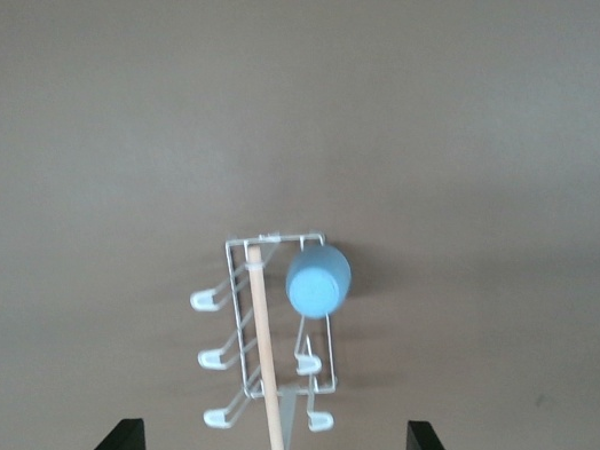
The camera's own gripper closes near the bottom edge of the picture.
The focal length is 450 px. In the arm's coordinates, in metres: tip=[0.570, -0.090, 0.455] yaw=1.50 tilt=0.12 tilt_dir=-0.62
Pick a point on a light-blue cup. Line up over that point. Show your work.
Light-blue cup: at (320, 281)
Spot straight below the gripper: (311, 286)
Error right in the image ~ 0.009 m
Error up in the image ~ 0.005 m
Image right, in the arm's axes = (cos(yaw), sin(yaw)) = (cos(1.50), sin(1.50)) = (0.071, 0.997)
Image up, in the arm's axes = (-sin(yaw), cos(yaw)) = (-0.997, 0.071)
Move = error right * image right + error up * image up = 0.009 * (0.071, 0.997) + 0.005 * (-0.997, 0.071) = (-0.004, 0.009) m
New position = tip + move = (0.570, -0.090) + (-0.004, 0.009) = (0.566, -0.081) m
Distance to move = sqrt((-0.004)**2 + 0.009**2) = 0.010 m
Lined up before moving (within 0.02 m)? 0.010 < 0.02, so yes
